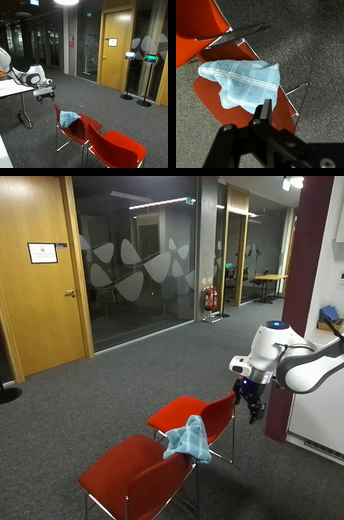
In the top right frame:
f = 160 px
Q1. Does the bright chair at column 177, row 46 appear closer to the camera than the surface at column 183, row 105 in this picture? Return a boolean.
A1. True

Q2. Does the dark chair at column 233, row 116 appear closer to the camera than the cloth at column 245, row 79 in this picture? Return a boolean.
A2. False

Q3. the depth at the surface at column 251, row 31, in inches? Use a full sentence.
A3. The z-distance from the camera to the surface at column 251, row 31 is 44.8 inches.

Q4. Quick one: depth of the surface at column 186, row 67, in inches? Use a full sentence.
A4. The depth of the surface at column 186, row 67 is 57.9 inches.

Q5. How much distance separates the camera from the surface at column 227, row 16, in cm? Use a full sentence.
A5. Relative to the camera, the surface at column 227, row 16 sits at a depth of 115.7 centimeters.

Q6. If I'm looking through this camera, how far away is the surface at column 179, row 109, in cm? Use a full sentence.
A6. The z-distance from the camera to the surface at column 179, row 109 is 172.0 centimeters.

